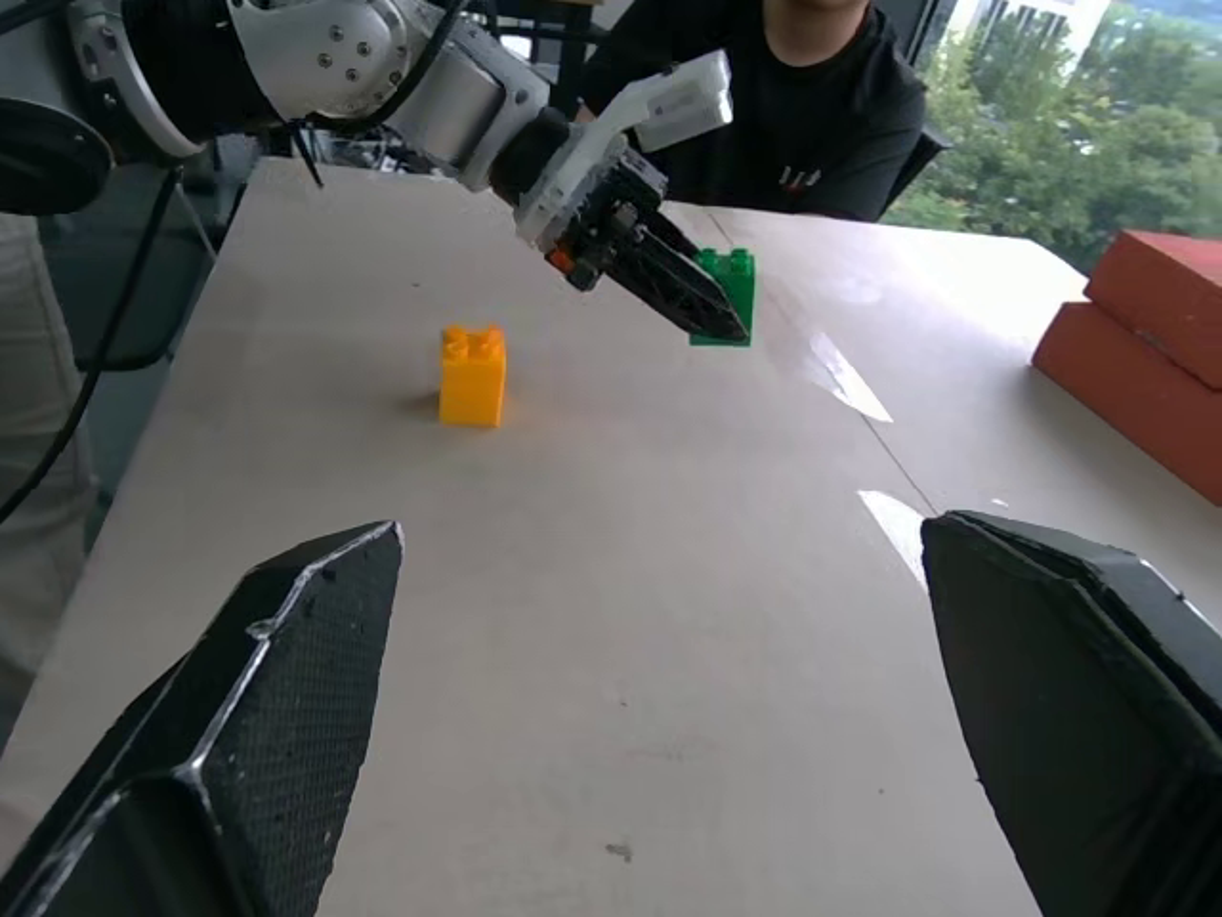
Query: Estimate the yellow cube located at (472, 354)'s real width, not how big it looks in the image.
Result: Maybe 0.031 m.
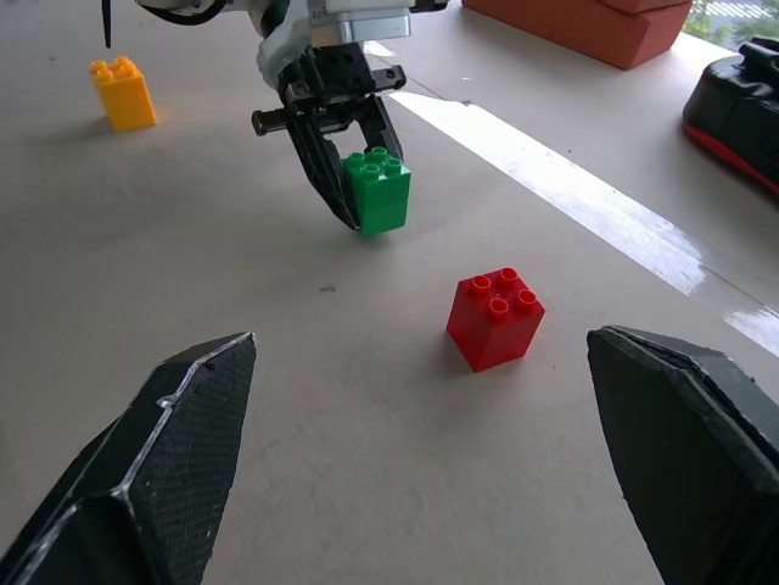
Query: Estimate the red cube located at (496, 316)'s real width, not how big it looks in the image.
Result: Maybe 0.047 m.
